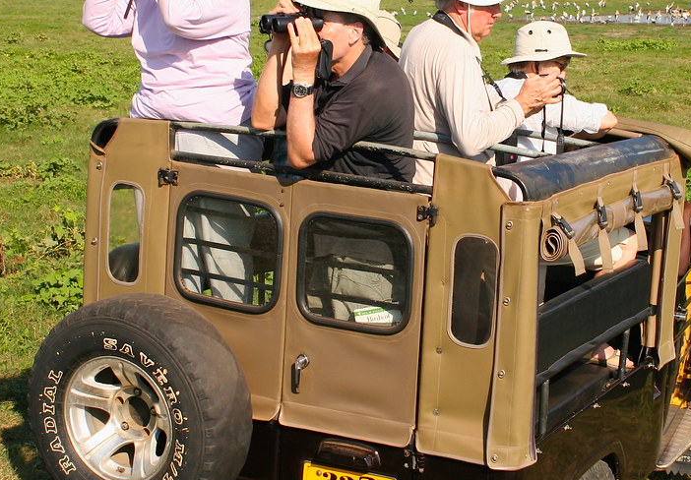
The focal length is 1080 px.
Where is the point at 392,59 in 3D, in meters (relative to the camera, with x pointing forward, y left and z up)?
(3.74, -0.16, 0.63)

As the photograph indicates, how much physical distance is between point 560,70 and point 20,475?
316 cm

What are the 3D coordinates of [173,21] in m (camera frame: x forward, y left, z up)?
(4.02, 0.64, 0.82)

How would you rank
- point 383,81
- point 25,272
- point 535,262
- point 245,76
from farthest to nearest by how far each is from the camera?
point 25,272 > point 245,76 > point 383,81 > point 535,262

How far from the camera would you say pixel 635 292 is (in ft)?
12.7

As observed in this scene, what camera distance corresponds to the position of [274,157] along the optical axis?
409 cm

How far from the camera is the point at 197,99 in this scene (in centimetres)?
423

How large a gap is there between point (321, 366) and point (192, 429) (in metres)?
0.45

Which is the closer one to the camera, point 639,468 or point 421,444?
point 421,444

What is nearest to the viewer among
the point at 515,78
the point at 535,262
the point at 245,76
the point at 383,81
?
the point at 535,262

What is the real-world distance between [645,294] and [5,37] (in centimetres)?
2294

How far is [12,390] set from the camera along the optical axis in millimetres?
5997

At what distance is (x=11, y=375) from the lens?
20.2ft

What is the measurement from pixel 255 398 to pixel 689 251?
2242 millimetres

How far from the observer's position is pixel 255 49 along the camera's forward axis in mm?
22885

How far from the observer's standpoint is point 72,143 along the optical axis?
12.5 metres

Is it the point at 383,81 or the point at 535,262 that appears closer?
the point at 535,262

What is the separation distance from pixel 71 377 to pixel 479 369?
1.30 m

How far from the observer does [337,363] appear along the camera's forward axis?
3373mm

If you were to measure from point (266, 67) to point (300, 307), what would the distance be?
890 mm

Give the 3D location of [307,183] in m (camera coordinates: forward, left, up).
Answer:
(3.39, 0.12, 0.18)

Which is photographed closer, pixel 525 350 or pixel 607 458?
pixel 525 350

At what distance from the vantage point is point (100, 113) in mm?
14519
